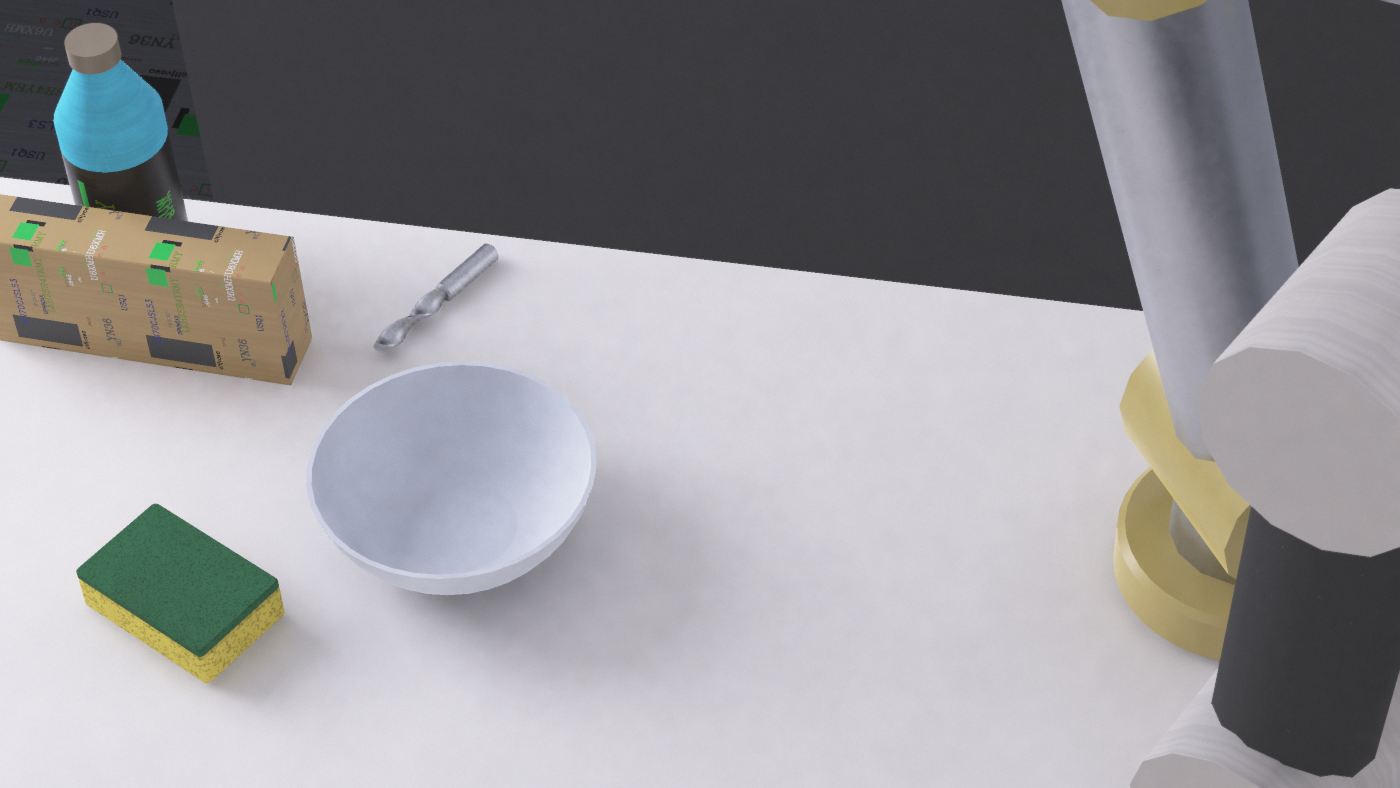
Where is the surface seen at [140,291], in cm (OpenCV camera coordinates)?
(-32.4, -5.9, 165.0)

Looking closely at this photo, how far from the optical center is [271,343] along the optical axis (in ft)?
5.435

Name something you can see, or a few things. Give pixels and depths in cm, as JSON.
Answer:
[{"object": "bottle", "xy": [114, 132], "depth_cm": 163.8}]

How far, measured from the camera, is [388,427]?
1.615 meters

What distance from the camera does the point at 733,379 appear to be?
5.495 ft

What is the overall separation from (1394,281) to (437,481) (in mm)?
682

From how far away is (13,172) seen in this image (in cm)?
315.6

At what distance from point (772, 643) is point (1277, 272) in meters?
0.364

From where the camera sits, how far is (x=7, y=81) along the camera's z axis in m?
3.263

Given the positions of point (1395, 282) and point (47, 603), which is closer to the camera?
point (1395, 282)

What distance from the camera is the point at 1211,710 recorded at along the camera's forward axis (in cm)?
128.9

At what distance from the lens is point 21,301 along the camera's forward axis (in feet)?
5.517

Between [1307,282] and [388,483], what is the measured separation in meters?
0.662

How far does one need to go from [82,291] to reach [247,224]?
147 mm

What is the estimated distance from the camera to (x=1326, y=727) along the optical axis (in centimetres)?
123.4

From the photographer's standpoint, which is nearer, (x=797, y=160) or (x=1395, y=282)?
(x=1395, y=282)

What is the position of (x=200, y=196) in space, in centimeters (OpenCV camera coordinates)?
(-54.8, -21.7, 312.1)

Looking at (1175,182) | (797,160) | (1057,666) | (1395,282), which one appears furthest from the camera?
(797,160)
